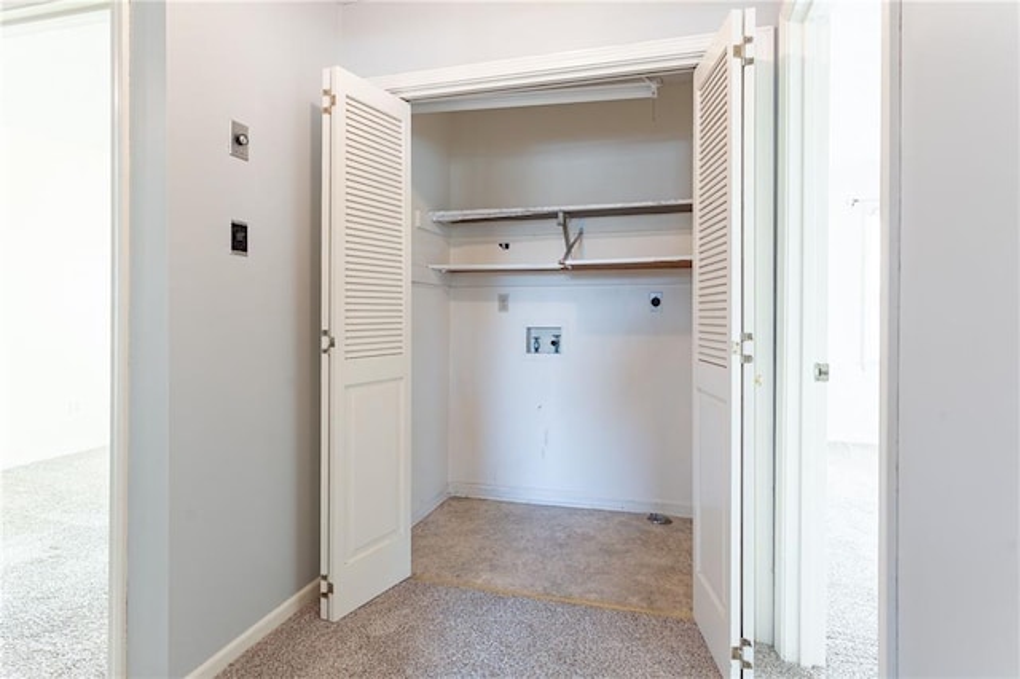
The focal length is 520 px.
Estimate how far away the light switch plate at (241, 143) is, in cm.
183.4
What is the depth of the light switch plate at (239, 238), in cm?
184.6
